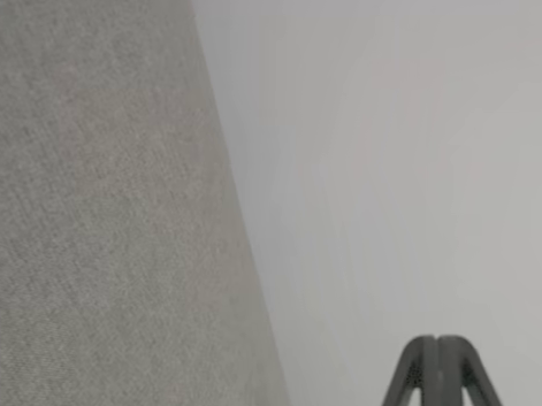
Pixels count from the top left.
What's the spatial distance between the spot at pixel <69, 369> and the spot at pixel <0, 169>? (in cm) A rough figure will do. Use a full sentence. Measured point to point, the spot at pixel <69, 369> and the spot at pixel <0, 169> are 8cm apart.
How far away from the viewer does the spot at pixel <121, 133> sit? (in cm) A rough figure will do. Use a full sentence. From the viewpoint of this photo, the spot at pixel <121, 133> is 29cm away.
Could you check which is nearer to the camera, the spot at pixel <90, 249> or the spot at pixel <177, 240>? Use a full sentence. In the depth comparison of the spot at pixel <90, 249> and the spot at pixel <177, 240>, the closer one is the spot at pixel <90, 249>.
I want to know how far the spot at pixel <69, 369> is from the camera. (in cm) A rough figure will do. Use a full sentence. The spot at pixel <69, 369> sits 24cm from the camera.
What distance separates the spot at pixel <36, 384> from the camera? (in cm) A rough figure will do. Use a full sentence. As far as I can tell, the spot at pixel <36, 384> is 22cm from the camera.
If you measured straight from the spot at pixel <177, 240> to the spot at pixel <121, 133> with a ruler, what would you get? (in cm) A rough figure will do. Use a full sentence. The estimated distance from the spot at pixel <121, 133> to the spot at pixel <177, 240> is 6cm.
Report the depth value at the spot at pixel <0, 169>. (in cm) A rough figure will do. Use a full sentence. Seen from the camera, the spot at pixel <0, 169> lies at a depth of 22cm.
